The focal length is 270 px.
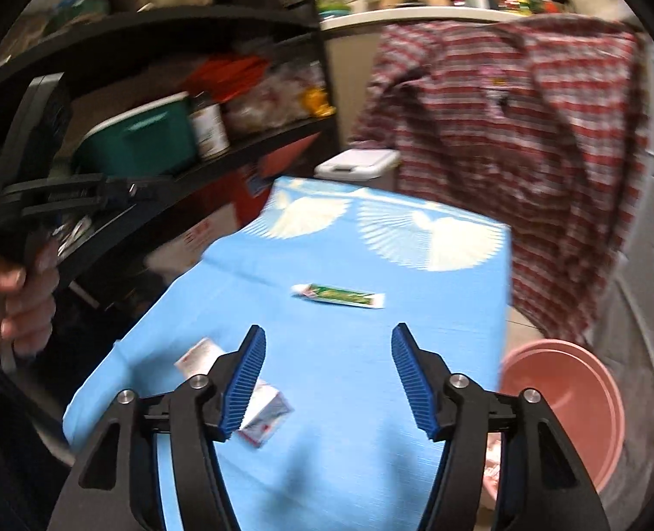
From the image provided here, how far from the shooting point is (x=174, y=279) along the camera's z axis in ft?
1.681

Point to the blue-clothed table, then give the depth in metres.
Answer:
(328,251), 0.423 metres

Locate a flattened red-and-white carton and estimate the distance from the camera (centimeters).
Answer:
[265, 414], 18.4 centimeters

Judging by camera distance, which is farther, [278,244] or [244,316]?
[278,244]

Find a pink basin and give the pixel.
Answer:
(565, 406)

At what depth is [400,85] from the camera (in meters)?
0.604

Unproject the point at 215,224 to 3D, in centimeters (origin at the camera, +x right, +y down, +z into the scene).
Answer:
(-26.5, -9.7, 58.8)

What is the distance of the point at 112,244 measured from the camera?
1.100 ft

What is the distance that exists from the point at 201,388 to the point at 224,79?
2.147 ft

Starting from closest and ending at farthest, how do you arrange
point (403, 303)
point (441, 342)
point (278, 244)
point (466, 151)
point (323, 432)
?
point (323, 432) < point (441, 342) < point (403, 303) < point (278, 244) < point (466, 151)

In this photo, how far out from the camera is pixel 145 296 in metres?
0.520

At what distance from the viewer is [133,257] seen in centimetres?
45.7

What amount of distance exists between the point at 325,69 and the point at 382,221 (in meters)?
0.635

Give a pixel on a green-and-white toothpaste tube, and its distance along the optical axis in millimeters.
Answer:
(339,295), 337 millimeters

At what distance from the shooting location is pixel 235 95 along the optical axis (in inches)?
20.71

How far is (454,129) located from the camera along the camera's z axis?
60.1 cm

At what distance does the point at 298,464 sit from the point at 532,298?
705mm

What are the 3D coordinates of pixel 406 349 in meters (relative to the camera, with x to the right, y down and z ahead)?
(0.030, 0.031, 0.093)

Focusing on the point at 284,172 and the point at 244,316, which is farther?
the point at 284,172

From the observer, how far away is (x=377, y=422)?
0.195m

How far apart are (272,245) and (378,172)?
0.376 metres

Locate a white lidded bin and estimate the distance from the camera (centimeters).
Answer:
(358, 162), 70.1 centimeters
